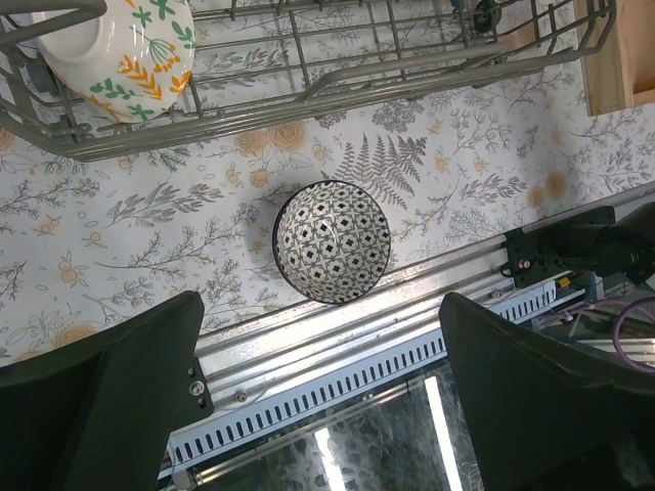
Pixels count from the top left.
**Question:** Which direction, left or right, aligns the end effector with the floral bowl at (x=128, y=60)?
**Answer:** left

**Question:** After going 0.79 meters forward, am I still short of the dish rack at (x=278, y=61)?
**Answer:** nope

**Question:** Is the dish rack found on the right side of the jaws from the camera's view?
**Answer:** nope

**Question:** Depth reading at the floral bowl at (x=128, y=60)?
**Answer:** about 0.267 meters

